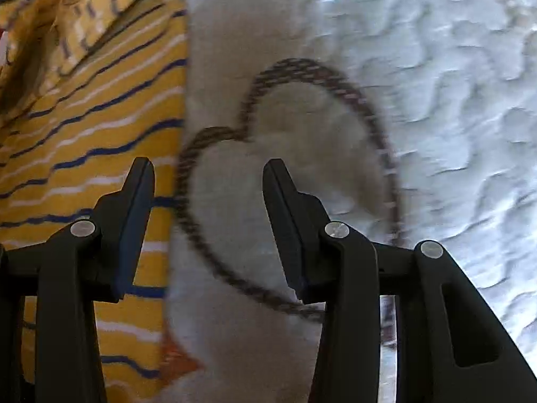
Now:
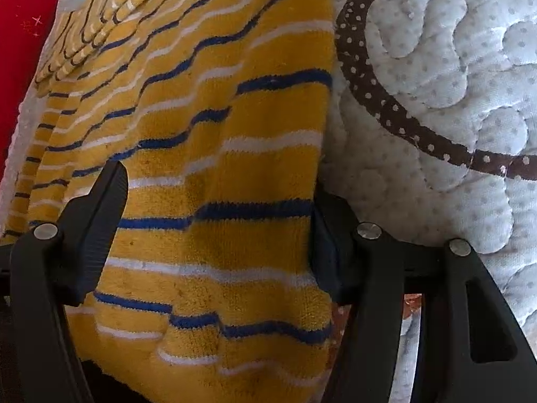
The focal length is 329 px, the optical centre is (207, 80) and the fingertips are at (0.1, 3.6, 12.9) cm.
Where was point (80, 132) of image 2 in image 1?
[8, 187]
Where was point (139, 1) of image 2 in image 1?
[56, 80]
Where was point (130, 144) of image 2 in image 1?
[40, 213]
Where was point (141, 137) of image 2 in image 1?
[47, 211]
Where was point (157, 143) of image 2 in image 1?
[56, 220]
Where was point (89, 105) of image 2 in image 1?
[16, 165]
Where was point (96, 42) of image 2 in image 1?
[24, 107]
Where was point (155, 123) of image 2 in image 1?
[57, 202]
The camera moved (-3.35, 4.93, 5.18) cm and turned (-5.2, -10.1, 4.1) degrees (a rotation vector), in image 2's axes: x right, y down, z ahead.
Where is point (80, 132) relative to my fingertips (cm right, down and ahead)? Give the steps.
Match in image 1: (8, 187)
Lens distortion: too large to triangulate
Estimated depth ≈ 26.9 cm
Right of the camera ≈ -11.0 cm
Down from the camera ≈ 4.5 cm
Offset = (right, down, depth) - fingertips = (-11.0, 4.5, 26.9) - (0.1, 3.6, 12.9) = (-11.1, 0.9, 14.0) cm
Would the fingertips close on that exact spot? no
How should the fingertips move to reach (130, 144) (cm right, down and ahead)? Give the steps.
Match in image 1: (40, 213)
Lens distortion: too large to triangulate
Estimated depth ≈ 17.8 cm
Right of the camera ≈ -4.3 cm
Down from the camera ≈ 3.6 cm
Offset = (right, down, depth) - fingertips = (-4.3, 3.6, 17.8) - (0.1, 3.6, 12.9) = (-4.4, 0.0, 4.9) cm
Would the fingertips close on that exact spot? no
